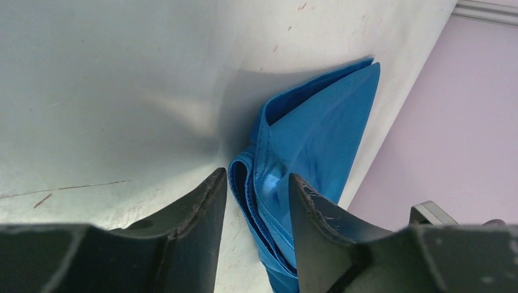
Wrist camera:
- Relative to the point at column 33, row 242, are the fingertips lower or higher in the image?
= higher
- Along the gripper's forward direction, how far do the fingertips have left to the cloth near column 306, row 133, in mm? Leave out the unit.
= 44
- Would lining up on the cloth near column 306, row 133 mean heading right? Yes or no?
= yes
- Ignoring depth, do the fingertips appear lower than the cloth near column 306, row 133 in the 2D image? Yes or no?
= yes
